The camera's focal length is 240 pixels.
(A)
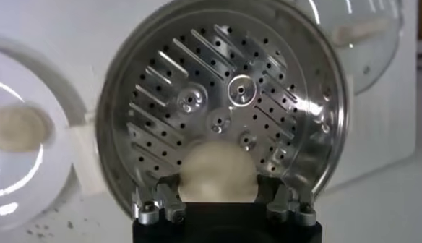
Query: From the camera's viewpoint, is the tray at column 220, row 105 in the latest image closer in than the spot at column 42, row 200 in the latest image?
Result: yes
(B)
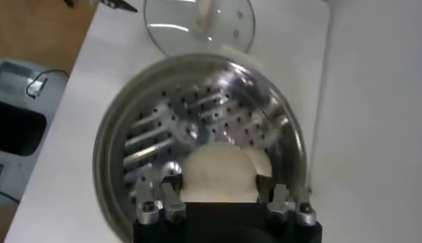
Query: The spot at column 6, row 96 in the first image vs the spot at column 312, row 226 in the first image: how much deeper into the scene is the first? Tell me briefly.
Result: Just about 0.231 m.
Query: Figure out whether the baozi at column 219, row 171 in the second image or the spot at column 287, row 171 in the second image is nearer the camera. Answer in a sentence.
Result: The baozi at column 219, row 171 in the second image is closer.
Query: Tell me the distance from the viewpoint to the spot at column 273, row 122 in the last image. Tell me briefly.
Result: Maybe 0.381 m.
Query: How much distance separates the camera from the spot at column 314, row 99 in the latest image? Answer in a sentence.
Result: It's roughly 0.620 m from the lens.
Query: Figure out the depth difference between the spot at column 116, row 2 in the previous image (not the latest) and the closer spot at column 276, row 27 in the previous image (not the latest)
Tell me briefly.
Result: About 0.088 m.
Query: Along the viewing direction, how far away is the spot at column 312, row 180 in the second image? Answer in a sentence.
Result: Its depth is about 0.566 m.
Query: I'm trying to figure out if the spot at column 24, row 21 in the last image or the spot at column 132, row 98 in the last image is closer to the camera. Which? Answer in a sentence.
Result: The nearer one is the spot at column 132, row 98 in the last image.
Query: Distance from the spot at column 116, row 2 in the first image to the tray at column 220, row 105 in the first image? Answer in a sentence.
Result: It's about 0.258 m.
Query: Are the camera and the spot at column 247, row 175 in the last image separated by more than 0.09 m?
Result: yes
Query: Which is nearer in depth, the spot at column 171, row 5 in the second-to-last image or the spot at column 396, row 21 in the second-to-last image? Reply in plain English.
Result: The spot at column 171, row 5 in the second-to-last image, I think.
